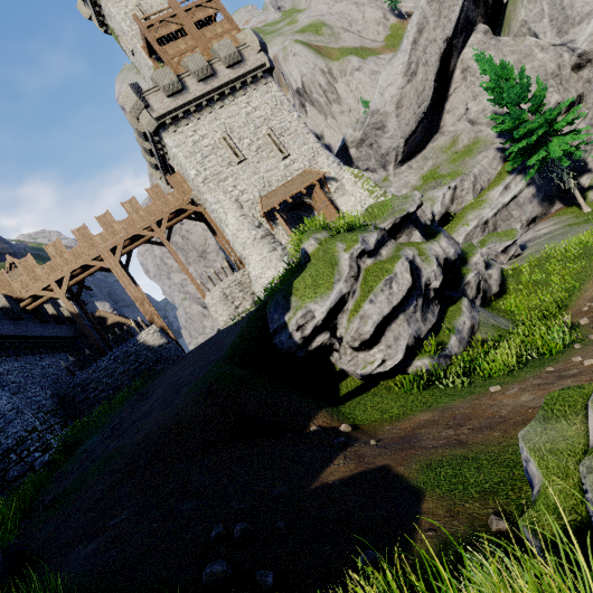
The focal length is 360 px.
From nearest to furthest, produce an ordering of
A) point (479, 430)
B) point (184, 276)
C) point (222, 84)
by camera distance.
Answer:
point (479, 430) → point (222, 84) → point (184, 276)

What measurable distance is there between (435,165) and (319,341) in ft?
88.2

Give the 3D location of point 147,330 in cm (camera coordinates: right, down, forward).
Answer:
(-1071, 240, 2583)

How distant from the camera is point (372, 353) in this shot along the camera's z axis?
37.8 feet

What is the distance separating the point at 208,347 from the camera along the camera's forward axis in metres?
18.7

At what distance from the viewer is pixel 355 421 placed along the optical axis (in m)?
10.2

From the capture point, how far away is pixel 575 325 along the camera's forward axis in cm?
1270

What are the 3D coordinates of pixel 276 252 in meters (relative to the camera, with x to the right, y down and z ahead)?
(-1.38, -3.16, 25.15)

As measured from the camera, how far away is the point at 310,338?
11.6 meters

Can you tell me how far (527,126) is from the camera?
23948mm

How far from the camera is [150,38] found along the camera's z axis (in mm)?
25724

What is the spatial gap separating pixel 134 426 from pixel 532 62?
3708 centimetres

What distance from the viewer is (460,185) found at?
28.5m

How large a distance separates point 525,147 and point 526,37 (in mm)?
11276

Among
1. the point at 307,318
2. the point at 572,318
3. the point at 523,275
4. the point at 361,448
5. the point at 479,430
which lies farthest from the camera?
the point at 523,275

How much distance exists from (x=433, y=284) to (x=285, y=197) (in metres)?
15.3

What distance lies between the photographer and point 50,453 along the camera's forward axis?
55.1ft

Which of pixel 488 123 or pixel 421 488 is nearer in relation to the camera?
pixel 421 488

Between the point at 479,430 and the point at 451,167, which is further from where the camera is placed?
the point at 451,167

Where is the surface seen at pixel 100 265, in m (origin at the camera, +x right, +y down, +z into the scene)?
(-14.37, -2.29, 26.15)

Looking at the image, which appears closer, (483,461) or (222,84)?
(483,461)

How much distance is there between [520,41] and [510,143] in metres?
8.59

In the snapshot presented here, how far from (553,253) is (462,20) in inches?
888
